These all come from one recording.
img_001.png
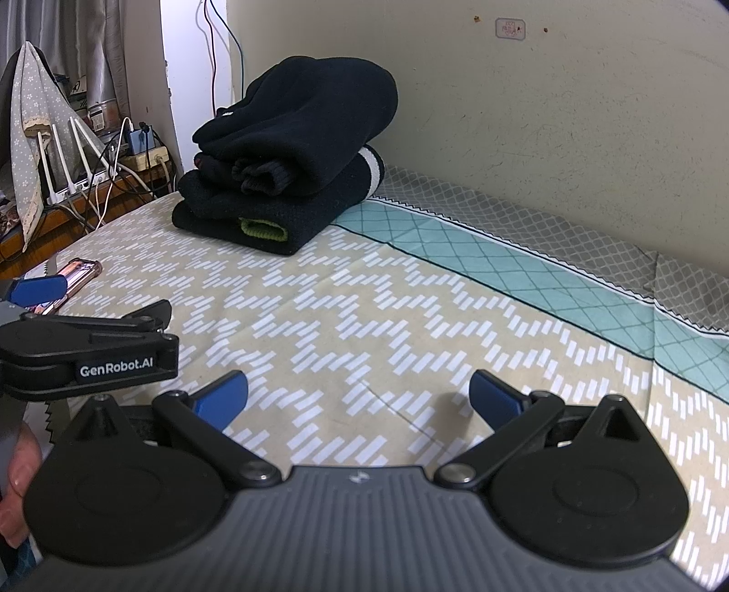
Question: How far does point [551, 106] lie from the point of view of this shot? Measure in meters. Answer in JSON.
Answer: {"estimate_m": 0.246}

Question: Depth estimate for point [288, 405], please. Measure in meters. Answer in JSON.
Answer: {"estimate_m": 0.161}

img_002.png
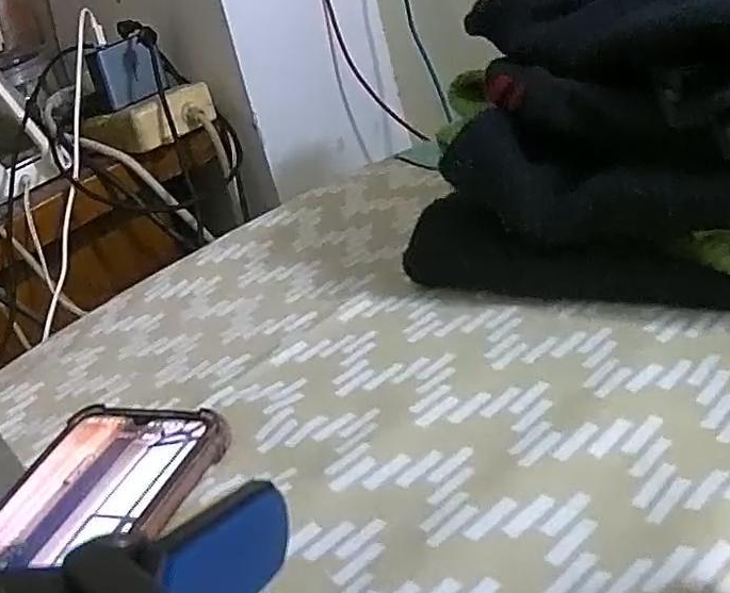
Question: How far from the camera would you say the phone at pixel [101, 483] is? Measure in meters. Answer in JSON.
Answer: {"estimate_m": 0.243}

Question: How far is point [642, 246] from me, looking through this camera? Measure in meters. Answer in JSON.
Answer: {"estimate_m": 0.258}

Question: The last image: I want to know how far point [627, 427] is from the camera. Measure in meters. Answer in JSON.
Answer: {"estimate_m": 0.211}

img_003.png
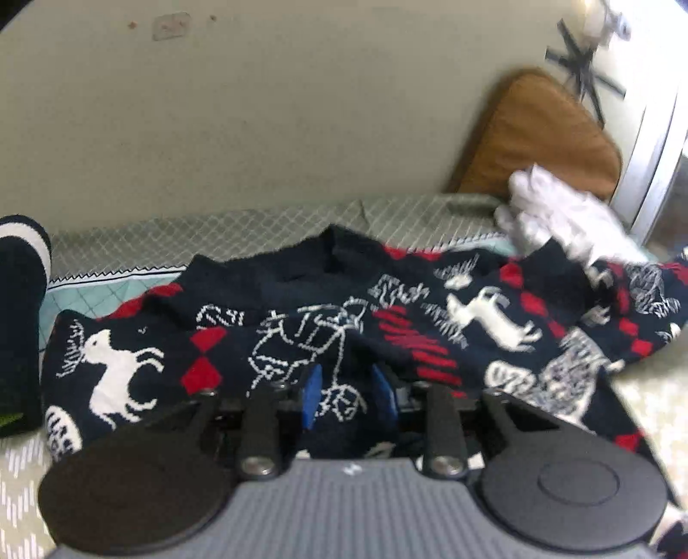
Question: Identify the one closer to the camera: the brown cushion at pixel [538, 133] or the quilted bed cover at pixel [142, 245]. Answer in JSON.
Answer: {"estimate": "quilted bed cover"}

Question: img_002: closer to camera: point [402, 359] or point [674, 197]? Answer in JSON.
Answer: {"estimate": "point [674, 197]"}

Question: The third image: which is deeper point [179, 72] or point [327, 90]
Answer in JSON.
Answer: {"estimate": "point [327, 90]"}

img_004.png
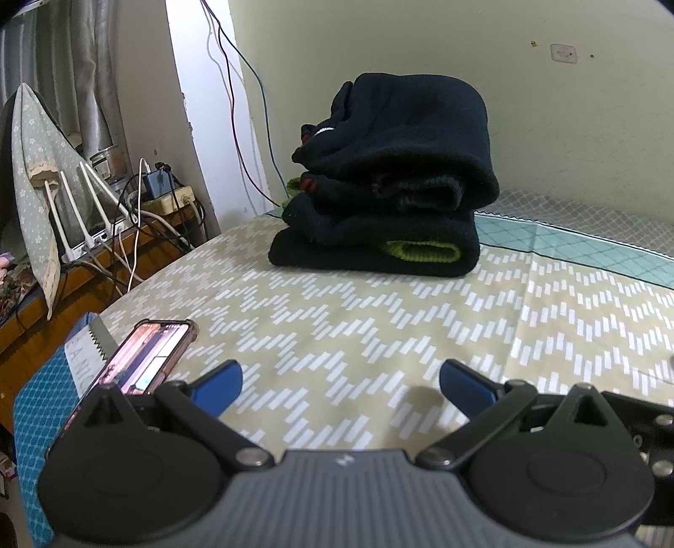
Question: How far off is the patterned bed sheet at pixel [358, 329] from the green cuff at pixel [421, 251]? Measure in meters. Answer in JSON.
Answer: {"estimate_m": 0.086}

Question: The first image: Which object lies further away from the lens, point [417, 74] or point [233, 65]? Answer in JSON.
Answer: {"estimate": "point [233, 65]"}

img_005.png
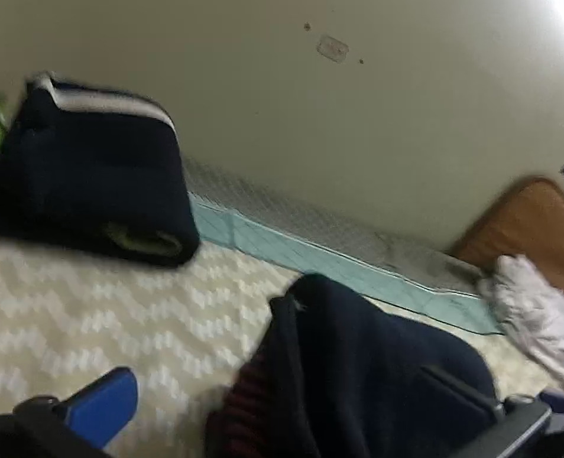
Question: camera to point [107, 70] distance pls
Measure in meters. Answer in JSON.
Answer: {"estimate_m": 0.452}

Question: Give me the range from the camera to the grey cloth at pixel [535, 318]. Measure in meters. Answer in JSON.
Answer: {"estimate_m": 0.506}

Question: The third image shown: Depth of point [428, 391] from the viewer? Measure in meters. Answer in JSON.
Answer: {"estimate_m": 0.098}

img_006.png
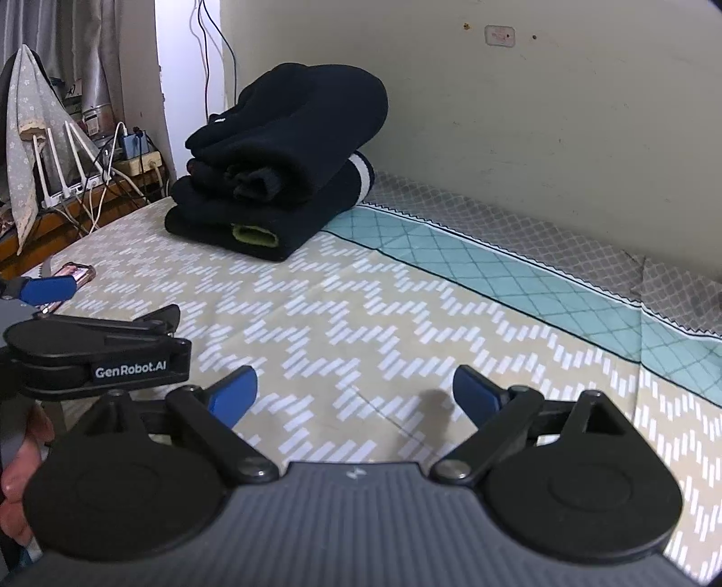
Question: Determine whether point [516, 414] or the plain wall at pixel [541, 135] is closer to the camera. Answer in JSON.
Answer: {"estimate": "point [516, 414]"}

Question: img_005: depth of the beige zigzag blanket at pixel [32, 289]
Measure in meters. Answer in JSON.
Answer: {"estimate_m": 0.236}

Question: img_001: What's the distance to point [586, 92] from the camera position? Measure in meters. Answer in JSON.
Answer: {"estimate_m": 0.212}

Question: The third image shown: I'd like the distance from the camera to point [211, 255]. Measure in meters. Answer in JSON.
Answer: {"estimate_m": 0.230}

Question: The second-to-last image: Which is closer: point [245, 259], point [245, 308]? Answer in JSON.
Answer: {"estimate": "point [245, 308]"}

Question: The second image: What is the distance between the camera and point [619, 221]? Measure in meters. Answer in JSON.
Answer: {"estimate_m": 0.249}

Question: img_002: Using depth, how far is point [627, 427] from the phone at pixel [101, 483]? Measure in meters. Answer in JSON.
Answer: {"estimate_m": 0.165}

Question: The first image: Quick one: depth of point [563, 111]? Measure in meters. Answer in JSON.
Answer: {"estimate_m": 0.239}

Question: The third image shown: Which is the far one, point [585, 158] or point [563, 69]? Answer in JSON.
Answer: {"estimate": "point [585, 158]"}

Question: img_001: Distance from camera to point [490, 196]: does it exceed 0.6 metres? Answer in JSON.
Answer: {"estimate": false}

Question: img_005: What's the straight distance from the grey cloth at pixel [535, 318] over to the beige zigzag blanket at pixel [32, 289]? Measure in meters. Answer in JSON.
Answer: {"estimate_m": 0.566}

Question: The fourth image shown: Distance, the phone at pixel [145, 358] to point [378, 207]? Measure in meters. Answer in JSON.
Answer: {"estimate_m": 0.218}

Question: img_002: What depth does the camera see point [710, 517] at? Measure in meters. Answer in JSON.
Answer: {"estimate_m": 0.172}

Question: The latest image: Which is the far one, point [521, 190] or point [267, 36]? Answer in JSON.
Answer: {"estimate": "point [267, 36]"}

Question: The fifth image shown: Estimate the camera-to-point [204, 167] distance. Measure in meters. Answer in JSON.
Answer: {"estimate_m": 0.520}

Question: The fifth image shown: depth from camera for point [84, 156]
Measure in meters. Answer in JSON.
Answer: {"estimate_m": 0.300}

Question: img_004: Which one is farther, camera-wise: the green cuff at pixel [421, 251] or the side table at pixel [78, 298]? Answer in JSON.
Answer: {"estimate": "side table"}

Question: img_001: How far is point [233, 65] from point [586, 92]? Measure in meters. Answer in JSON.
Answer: {"estimate_m": 0.590}

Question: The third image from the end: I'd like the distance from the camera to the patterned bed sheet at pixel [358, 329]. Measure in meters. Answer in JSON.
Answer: {"estimate_m": 0.209}

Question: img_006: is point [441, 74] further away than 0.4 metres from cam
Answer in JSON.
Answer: {"estimate": false}

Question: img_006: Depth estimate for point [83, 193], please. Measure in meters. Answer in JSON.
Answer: {"estimate_m": 0.483}

